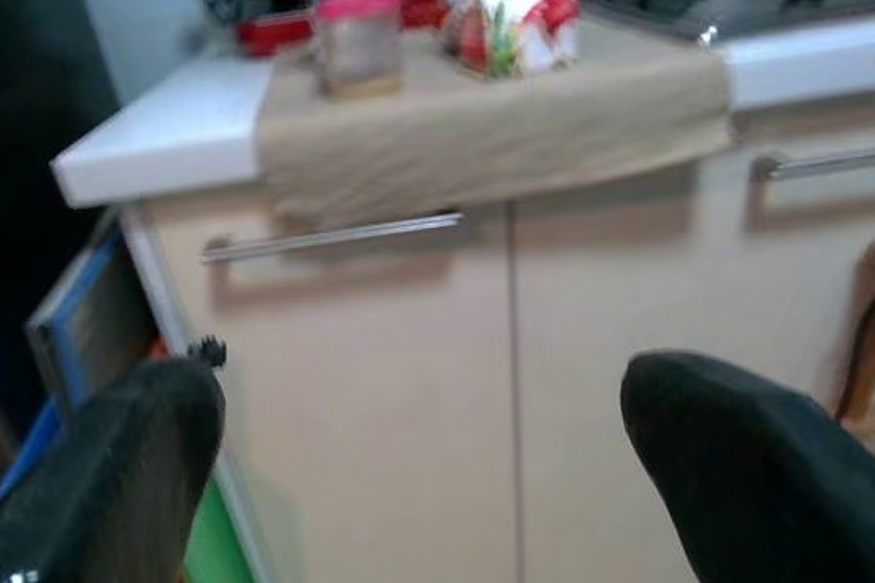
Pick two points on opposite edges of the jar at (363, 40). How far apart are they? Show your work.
Real size ≈ 6.2 cm
Edge pixels: (315, 42), (399, 39)
Size in pixels = sqrt((399 - 315)^2 + (42 - 39)^2) = 84 px
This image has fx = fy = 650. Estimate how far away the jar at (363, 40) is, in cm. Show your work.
Distance from the camera = focal length * real size / size in pixels = 650 * 6.2 / 84 = 48.0 cm
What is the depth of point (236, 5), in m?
0.779
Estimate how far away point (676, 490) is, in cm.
8.9
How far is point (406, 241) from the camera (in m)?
0.520
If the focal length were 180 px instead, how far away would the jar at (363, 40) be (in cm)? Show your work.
Distance from the camera = focal length * real size / size in pixels = 180 * 6.2 / 84 = 13.3 cm
